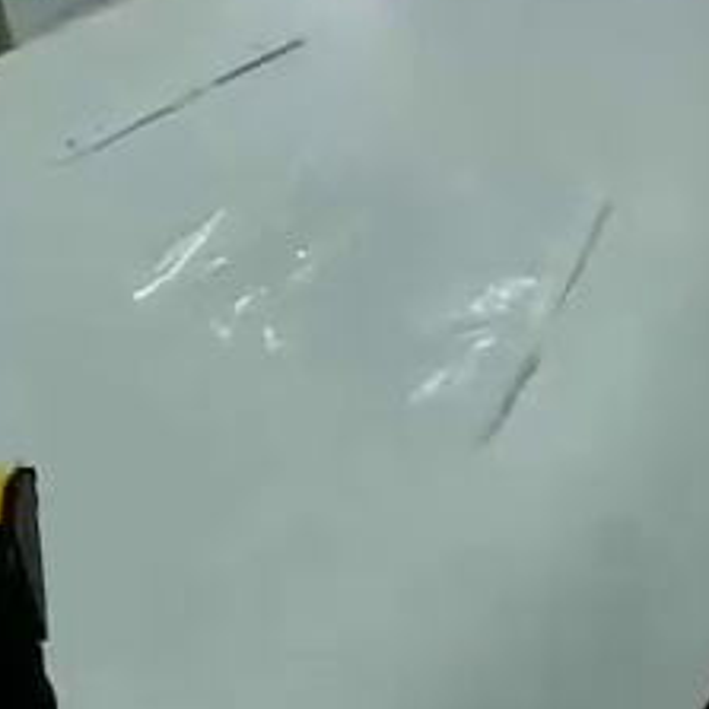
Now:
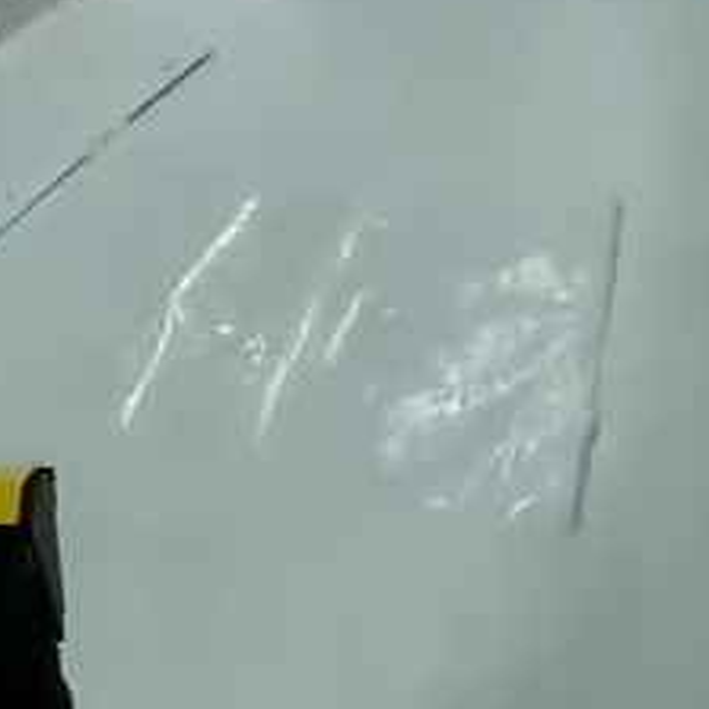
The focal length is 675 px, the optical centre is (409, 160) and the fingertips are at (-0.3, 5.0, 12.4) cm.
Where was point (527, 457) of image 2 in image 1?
[466, 390]
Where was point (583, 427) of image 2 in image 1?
[520, 375]
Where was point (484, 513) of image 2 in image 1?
[418, 428]
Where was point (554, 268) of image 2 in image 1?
[534, 248]
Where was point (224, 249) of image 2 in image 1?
[264, 195]
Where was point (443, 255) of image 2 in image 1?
[449, 227]
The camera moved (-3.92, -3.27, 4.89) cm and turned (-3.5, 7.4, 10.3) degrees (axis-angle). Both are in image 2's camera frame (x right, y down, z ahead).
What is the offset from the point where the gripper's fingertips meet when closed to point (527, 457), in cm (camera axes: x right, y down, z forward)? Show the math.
In image 1: (466, 390)
Lens distortion: too large to triangulate
Estimated depth: about 22.6 cm
Right of the camera: about 4.3 cm
Down from the camera: about 10.8 cm
From the fingertips = (right, down, depth) - fingertips = (4.3, 10.8, 22.6) - (-0.3, 5.0, 12.4) = (4.6, 5.8, 10.2) cm
Between the fingers? no
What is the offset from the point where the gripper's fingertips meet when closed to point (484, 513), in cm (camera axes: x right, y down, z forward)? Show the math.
In image 1: (418, 428)
Lens distortion: too large to triangulate
Estimated depth: about 21.2 cm
Right of the camera: about 2.7 cm
Down from the camera: about 12.3 cm
From the fingertips = (right, down, depth) - fingertips = (2.7, 12.3, 21.2) - (-0.3, 5.0, 12.4) = (3.0, 7.3, 8.8) cm
Between the fingers? no
